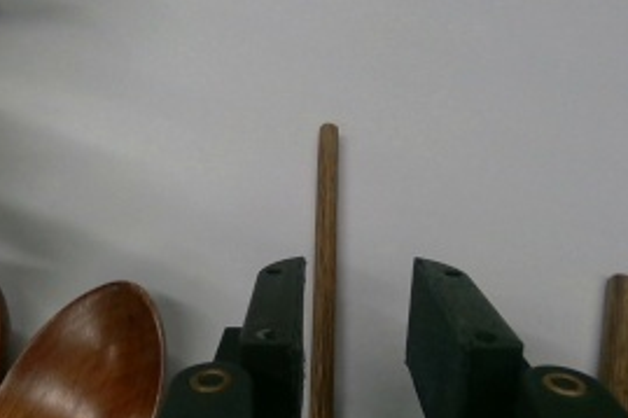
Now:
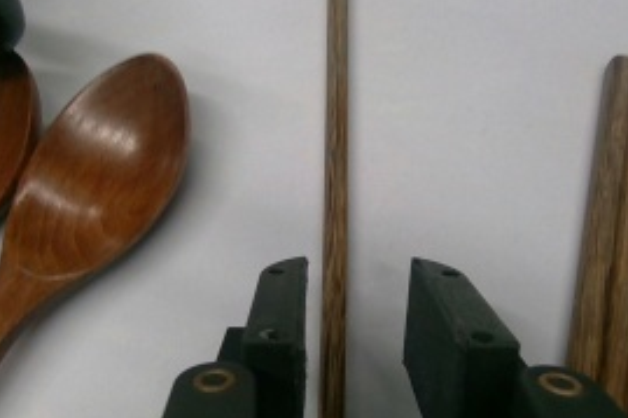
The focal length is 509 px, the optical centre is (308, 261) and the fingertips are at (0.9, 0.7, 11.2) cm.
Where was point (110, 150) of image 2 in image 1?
[82, 383]
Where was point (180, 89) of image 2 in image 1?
[153, 314]
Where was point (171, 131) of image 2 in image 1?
[149, 365]
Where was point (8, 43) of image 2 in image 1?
out of view
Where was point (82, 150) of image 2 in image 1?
[52, 382]
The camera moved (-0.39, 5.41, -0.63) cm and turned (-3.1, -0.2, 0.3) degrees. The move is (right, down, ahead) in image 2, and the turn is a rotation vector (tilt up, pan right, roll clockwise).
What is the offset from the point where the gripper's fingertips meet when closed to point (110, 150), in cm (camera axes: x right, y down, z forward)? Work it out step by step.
Match in image 1: (82, 383)
Lens distortion: small
With the camera's turn undone = (82, 383) rotated by (3.1, 0.2, -0.3) degrees = (87, 355)
Shift in y = 355 - 150 = 205 px
Pixels from centre = 355 - 261 = 94 px
Depth = (focal length × move down - pixels from centre × move ahead) / shift = (509 × 5.41 - 94 × (-0.63)) / 205 = (2753.69 - (-59.22)) / 205 = 2812.91 / 205 = 13.7 cm
Right of the camera = (x - centre x) × depth / focal length = (110 - 308) × 13.7 / 509 = -5.3 cm
Down from the camera = (y - centre y) × depth / focal length = (150 - 261) × 13.7 / 509 = -3.0 cm
From the fingertips = (right, down, depth) - fingertips = (-5.3, -3.0, 13.7) - (0.9, 0.7, 11.2) = (-6.2, -3.7, 2.5) cm
Between the fingers? no
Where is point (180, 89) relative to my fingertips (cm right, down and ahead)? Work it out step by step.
Match in image 1: (153, 314)
Lens distortion: small
With the camera's turn undone = (153, 314) rotated by (3.1, 0.2, -0.3) degrees = (156, 287)
Shift in y = 287 - 89 = 198 px
Pixels from centre = 287 - 261 = 26 px
Depth = (focal length × move down - pixels from centre × move ahead) / shift = (509 × 5.41 - 26 × (-0.63)) / 198 = (2753.69 - (-16.38)) / 198 = 2770.07 / 198 = 14.0 cm
Right of the camera = (x - centre x) × depth / focal length = (180 - 308) × 14.0 / 509 = -3.5 cm
Down from the camera = (y - centre y) × depth / focal length = (89 - 261) × 14.0 / 509 = -4.7 cm
From the fingertips = (right, down, depth) - fingertips = (-3.5, -4.7, 14.0) - (0.9, 0.7, 11.2) = (-4.4, -5.4, 2.8) cm
Between the fingers? no
